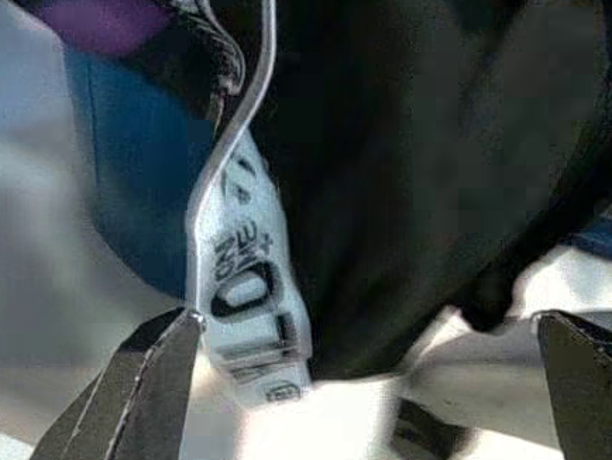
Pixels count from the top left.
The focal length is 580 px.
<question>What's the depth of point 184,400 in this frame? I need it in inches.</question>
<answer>4.2</answer>
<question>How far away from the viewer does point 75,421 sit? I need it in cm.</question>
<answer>7.6</answer>
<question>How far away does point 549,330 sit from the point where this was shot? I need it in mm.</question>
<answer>111</answer>
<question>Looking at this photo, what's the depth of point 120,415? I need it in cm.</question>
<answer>7.6</answer>
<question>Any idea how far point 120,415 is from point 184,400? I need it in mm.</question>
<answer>31</answer>
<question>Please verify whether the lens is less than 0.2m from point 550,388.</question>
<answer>Yes.</answer>
